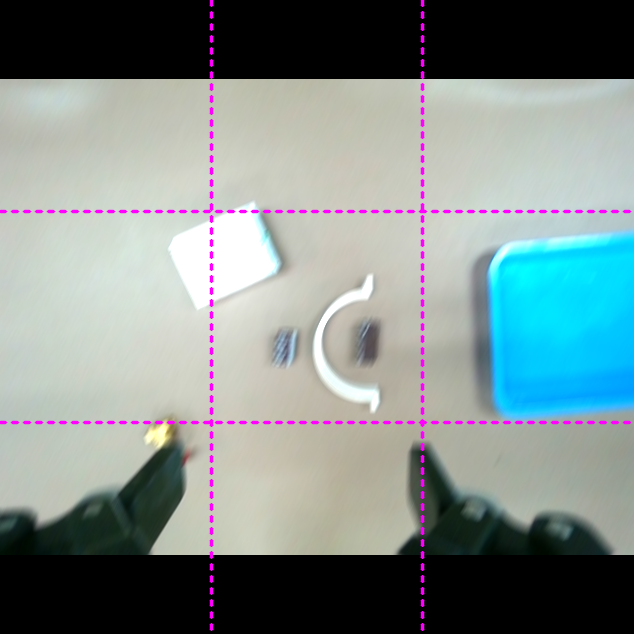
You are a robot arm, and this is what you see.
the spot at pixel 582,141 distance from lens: 578 mm.
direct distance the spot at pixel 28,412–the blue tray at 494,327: 745 mm.
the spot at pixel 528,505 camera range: 640 mm.
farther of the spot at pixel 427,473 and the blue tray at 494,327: The blue tray at 494,327.
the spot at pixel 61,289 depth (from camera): 592 mm.
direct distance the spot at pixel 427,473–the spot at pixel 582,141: 663 mm.
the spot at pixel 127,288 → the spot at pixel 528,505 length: 745 mm.
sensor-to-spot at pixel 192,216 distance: 583 mm.
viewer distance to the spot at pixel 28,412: 612 mm.
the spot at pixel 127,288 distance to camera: 593 mm.
